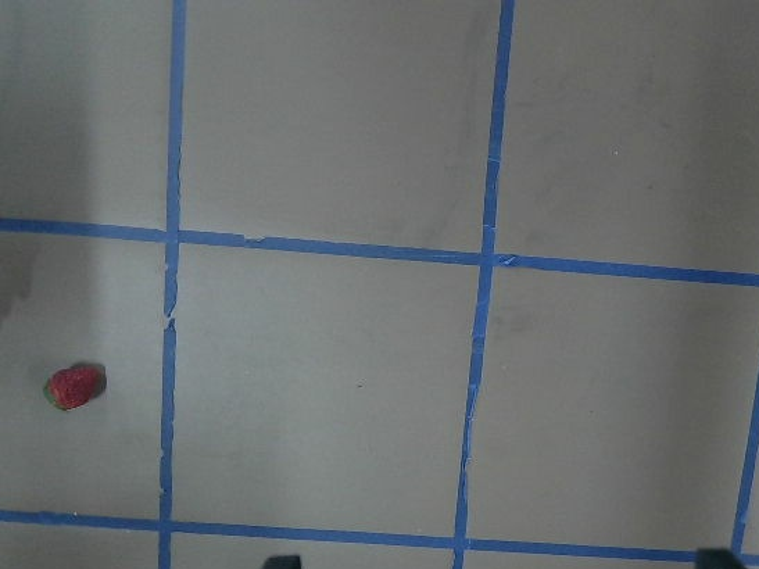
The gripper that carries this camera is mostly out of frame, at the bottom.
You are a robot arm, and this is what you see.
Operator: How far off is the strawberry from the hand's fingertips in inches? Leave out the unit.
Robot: 17.2
